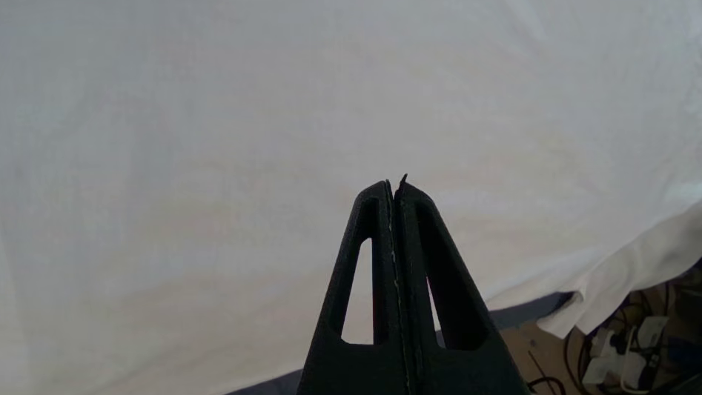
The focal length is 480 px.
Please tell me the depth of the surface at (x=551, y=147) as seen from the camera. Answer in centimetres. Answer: 34.4 centimetres.
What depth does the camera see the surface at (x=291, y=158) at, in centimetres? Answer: 24.7 centimetres.
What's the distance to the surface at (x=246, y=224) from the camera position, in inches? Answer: 9.4 inches.
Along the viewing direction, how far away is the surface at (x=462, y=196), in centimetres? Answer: 30.5 centimetres.
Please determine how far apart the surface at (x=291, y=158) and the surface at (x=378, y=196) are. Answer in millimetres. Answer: 139 millimetres.
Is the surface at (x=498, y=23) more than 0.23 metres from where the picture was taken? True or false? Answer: True.
